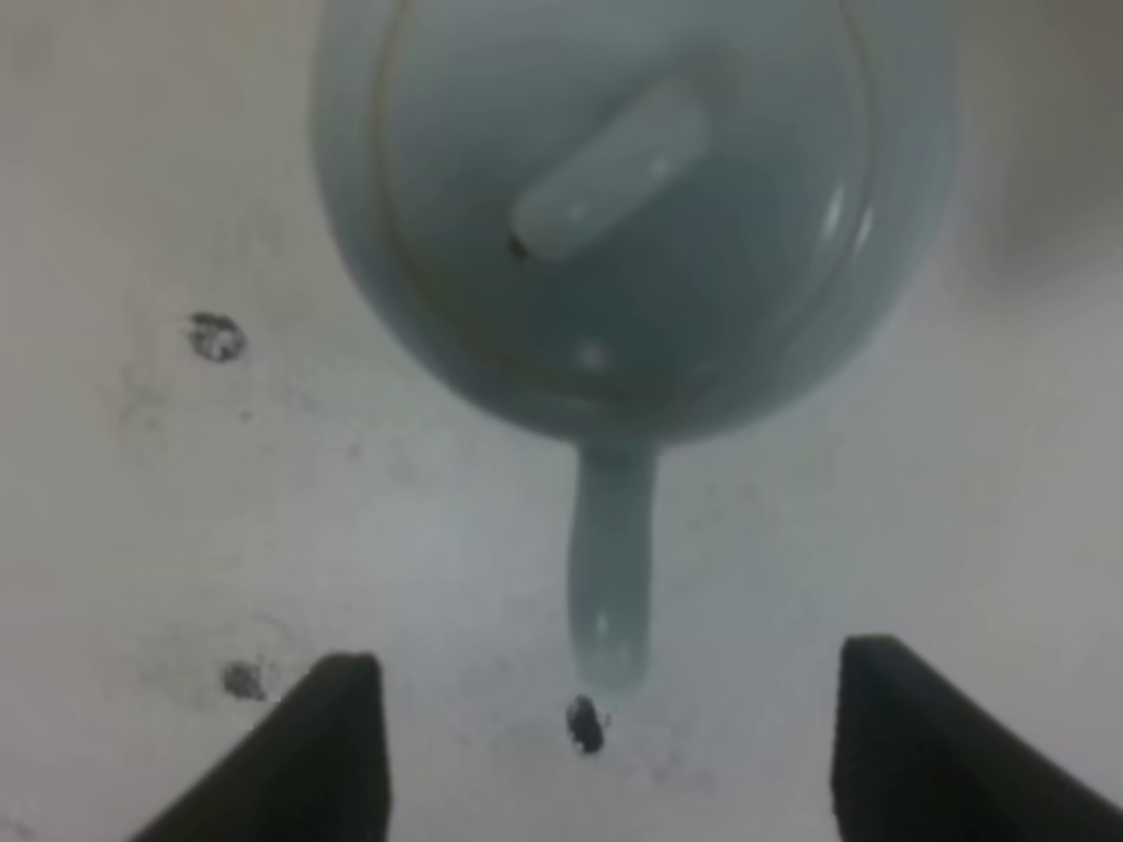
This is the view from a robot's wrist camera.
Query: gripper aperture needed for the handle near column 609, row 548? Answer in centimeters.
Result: roughly 1.5 centimeters
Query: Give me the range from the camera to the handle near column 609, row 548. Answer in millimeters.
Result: roughly 198 millimeters
